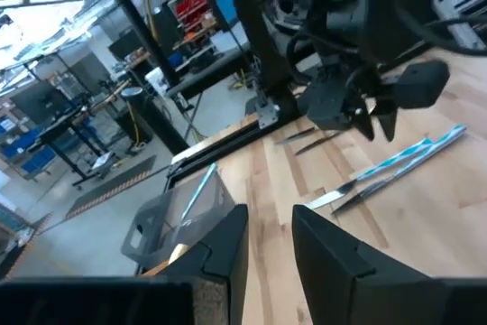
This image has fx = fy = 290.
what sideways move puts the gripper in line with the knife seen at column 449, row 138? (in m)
0.286m right.

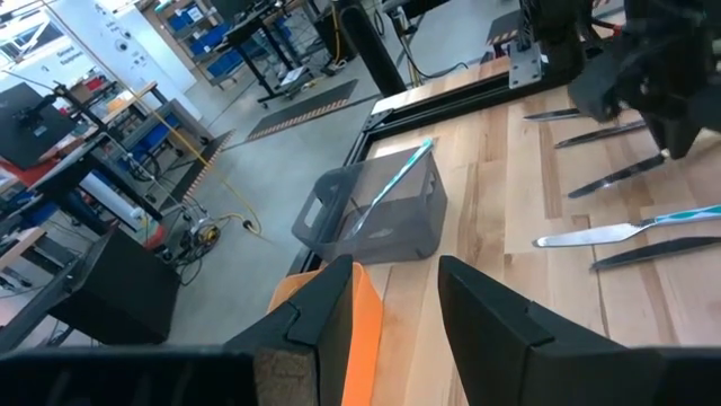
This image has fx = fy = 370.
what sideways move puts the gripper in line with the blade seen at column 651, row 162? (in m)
0.306m right.

